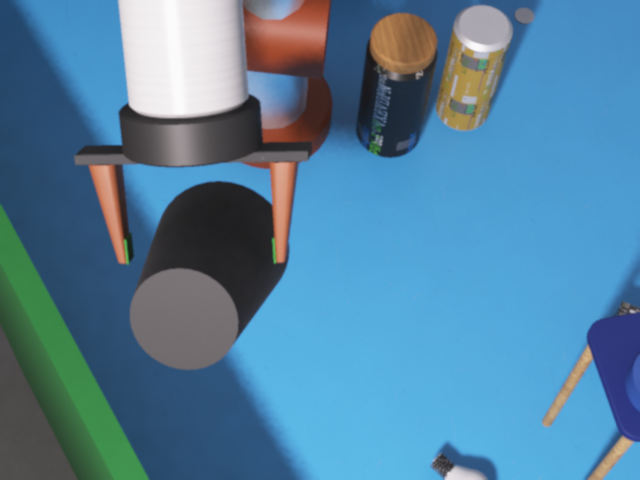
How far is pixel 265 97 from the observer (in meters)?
1.081

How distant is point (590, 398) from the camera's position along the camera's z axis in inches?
41.27

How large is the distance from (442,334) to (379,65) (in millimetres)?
245

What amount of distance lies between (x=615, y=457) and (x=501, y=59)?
0.386 m

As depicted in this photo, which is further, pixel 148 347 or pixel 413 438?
pixel 413 438

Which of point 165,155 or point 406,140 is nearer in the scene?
point 165,155

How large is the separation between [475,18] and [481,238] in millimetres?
203

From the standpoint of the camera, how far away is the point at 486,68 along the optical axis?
1084 mm

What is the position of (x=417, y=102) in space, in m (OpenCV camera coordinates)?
(0.088, -0.124, 1.079)

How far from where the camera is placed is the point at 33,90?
1.176 meters

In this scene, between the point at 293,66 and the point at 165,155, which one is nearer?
the point at 165,155

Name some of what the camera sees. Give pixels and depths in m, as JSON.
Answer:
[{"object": "coin", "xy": [524, 16], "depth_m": 1.246}, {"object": "can", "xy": [473, 66], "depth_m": 1.081}]

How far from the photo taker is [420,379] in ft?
3.443

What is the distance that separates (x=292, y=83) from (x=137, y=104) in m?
0.447

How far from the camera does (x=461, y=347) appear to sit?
1066 mm

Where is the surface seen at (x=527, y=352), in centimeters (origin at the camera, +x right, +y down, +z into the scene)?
(18.5, 10.0, 106.6)

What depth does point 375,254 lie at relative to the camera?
1107 millimetres

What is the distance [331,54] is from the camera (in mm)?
1214
